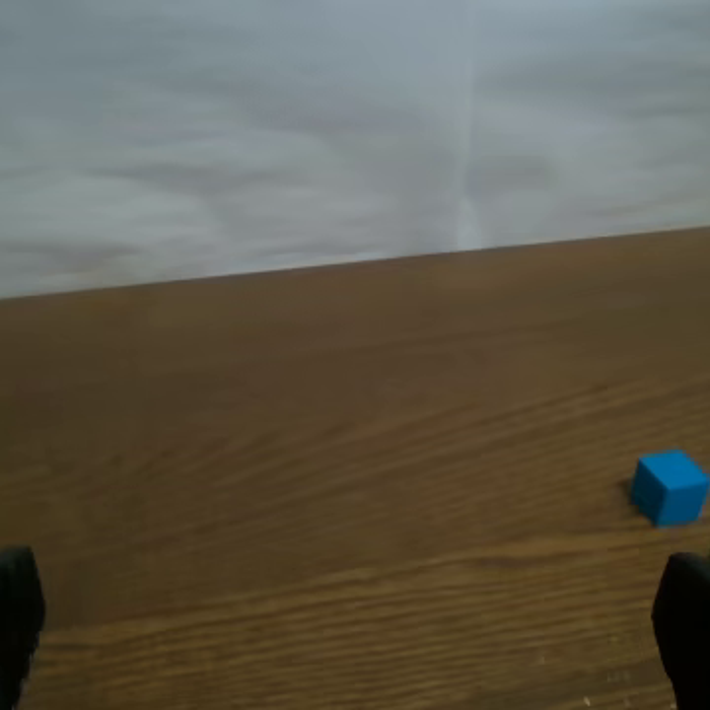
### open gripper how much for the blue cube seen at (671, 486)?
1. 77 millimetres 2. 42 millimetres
2

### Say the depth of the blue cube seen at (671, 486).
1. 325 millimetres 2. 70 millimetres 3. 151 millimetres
1

